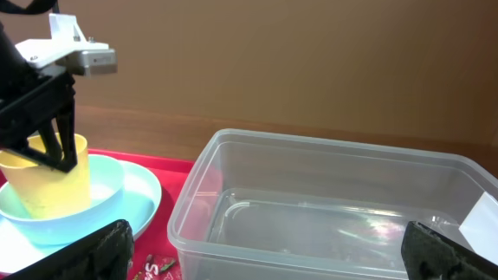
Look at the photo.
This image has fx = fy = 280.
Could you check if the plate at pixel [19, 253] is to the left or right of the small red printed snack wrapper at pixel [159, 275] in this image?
Left
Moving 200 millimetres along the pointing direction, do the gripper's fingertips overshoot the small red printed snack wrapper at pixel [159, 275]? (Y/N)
Y
